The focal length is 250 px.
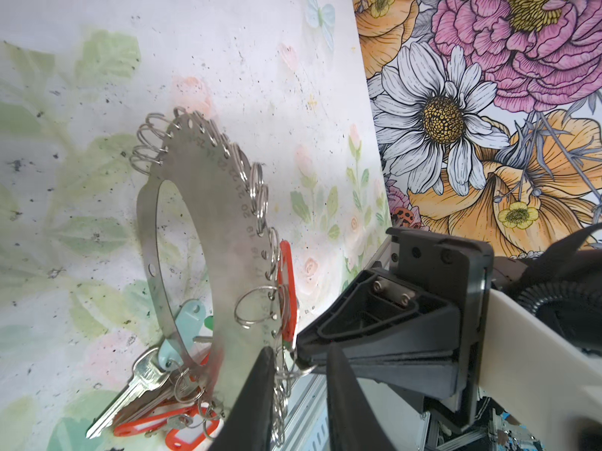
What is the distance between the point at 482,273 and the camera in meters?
0.131

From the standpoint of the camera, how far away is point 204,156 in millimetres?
128

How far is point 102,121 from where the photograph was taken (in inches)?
6.60

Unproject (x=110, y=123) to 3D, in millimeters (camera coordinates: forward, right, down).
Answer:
(171, -129, -65)

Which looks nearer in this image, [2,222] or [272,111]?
[2,222]

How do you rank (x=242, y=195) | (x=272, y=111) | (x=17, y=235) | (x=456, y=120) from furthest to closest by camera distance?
(x=456, y=120), (x=272, y=111), (x=17, y=235), (x=242, y=195)

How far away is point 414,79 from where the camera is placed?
57.1 cm

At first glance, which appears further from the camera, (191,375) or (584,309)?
(191,375)

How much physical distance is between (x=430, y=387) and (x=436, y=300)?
0.039 m

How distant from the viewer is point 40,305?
14.2cm

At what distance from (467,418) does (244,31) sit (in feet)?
1.192

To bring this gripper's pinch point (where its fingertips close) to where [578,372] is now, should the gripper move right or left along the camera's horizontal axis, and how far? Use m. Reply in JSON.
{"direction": "right", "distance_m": 0.100}

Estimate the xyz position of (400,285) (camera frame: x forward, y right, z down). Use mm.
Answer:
(153, 59, 33)

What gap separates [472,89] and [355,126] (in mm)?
268

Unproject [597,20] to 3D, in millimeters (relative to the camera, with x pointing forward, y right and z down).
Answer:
(402, 486, -314)

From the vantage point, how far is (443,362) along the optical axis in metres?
0.127

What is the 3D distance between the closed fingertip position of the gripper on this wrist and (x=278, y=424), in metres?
0.033

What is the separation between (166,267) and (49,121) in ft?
0.358

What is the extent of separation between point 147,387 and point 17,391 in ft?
0.218

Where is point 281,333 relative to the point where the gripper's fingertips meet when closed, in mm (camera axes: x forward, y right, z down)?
(19, -8, -3)

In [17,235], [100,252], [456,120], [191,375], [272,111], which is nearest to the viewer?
[17,235]

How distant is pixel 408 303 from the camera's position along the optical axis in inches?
5.53

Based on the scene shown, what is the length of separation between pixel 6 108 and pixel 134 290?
0.118 m

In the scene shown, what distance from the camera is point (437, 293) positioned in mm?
138

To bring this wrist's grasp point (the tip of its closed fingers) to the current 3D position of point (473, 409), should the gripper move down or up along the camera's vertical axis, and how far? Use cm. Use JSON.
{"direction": "down", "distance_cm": 4.8}

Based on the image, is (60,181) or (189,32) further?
(189,32)

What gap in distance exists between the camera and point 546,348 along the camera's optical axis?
0.352ft
